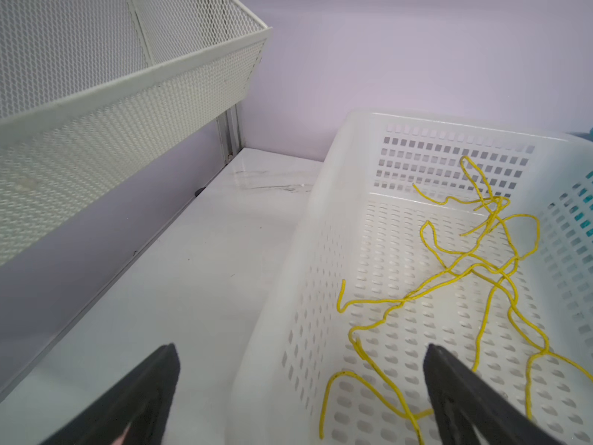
camera-to-point at x=398, y=245 distance	0.294 metres
camera range to the point at x=369, y=353	0.208 metres
closer: the point at x=221, y=391 or the point at x=585, y=130	the point at x=221, y=391
depth to the point at x=284, y=264	0.146 metres
the point at x=537, y=365 depth estimate	0.198 metres
the point at x=73, y=172 depth value	0.108 metres
